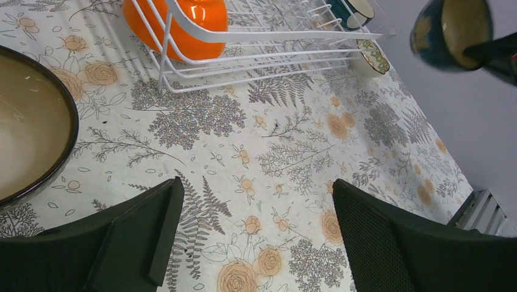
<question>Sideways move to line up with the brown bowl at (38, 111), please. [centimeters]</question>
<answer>15.0 cm to the left</answer>
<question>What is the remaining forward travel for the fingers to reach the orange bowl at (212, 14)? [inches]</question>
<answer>7.8 in</answer>
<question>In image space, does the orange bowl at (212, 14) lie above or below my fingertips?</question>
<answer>above</answer>
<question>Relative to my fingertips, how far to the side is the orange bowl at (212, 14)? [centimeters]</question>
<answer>4.7 cm to the left</answer>
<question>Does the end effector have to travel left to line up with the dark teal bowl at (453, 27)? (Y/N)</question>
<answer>N</answer>
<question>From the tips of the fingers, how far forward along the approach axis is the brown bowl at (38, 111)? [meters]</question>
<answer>0.053 m</answer>
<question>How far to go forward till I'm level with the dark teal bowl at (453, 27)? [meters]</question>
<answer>0.282 m</answer>
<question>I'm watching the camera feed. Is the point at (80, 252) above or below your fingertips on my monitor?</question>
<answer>below</answer>
